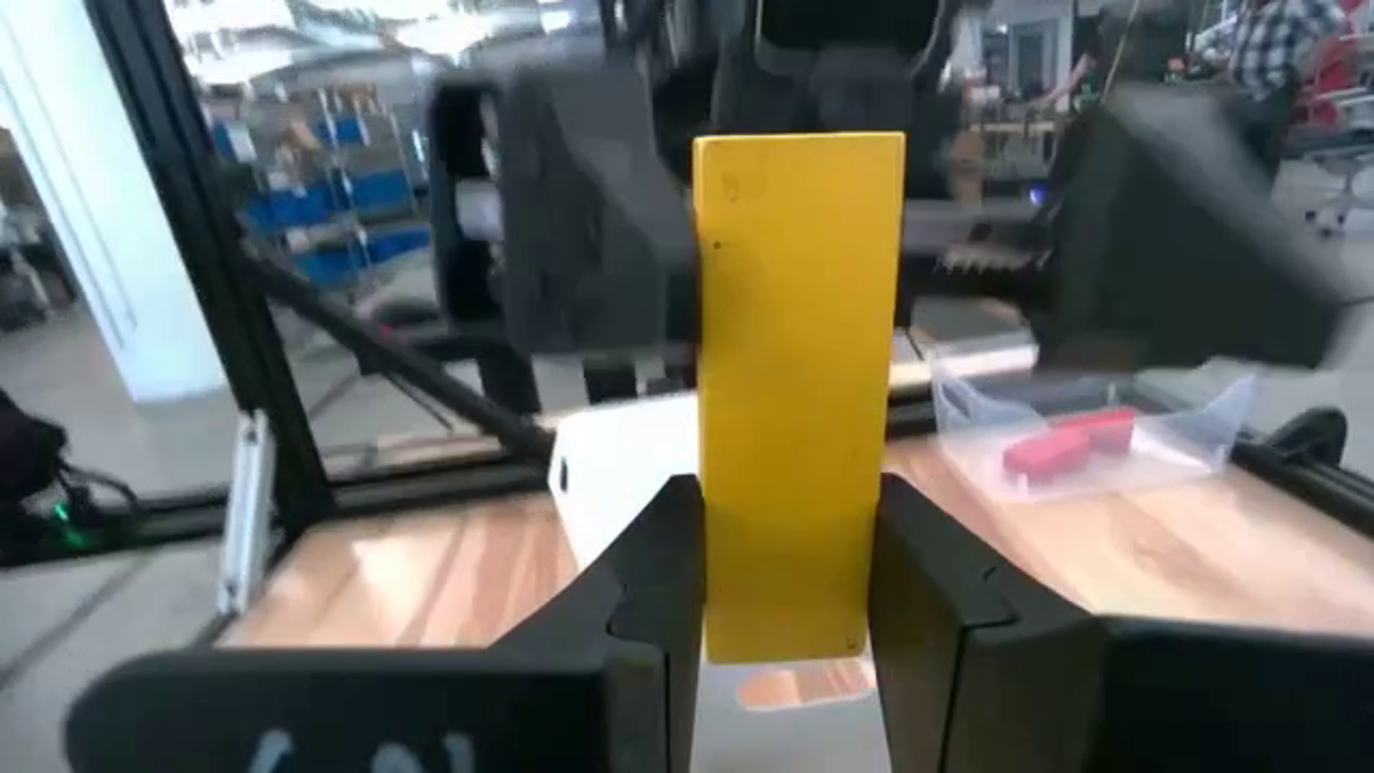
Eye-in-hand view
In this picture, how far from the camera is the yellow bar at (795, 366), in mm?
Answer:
Roughly 89 mm.
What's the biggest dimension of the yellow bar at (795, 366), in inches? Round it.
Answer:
3 in.
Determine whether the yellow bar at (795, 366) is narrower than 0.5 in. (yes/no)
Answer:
no
